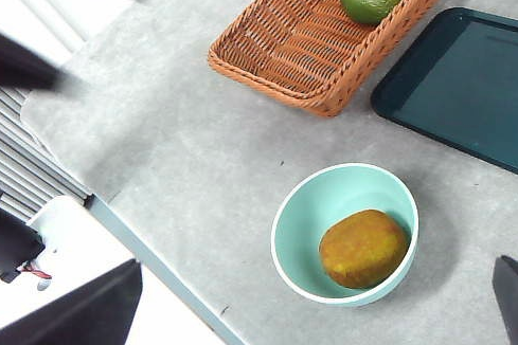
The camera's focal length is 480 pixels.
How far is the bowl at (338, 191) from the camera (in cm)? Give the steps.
Actual size ~ 11.9 cm
Edges: (344, 164), (344, 305)
Size in the image = 305 - 164 = 141 px
Distance from the camera = focal length * actual size / size in the image = 480 * 11.9 / 141 = 40.5 cm
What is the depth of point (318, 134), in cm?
50.8
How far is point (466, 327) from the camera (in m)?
0.354
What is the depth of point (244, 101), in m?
0.577
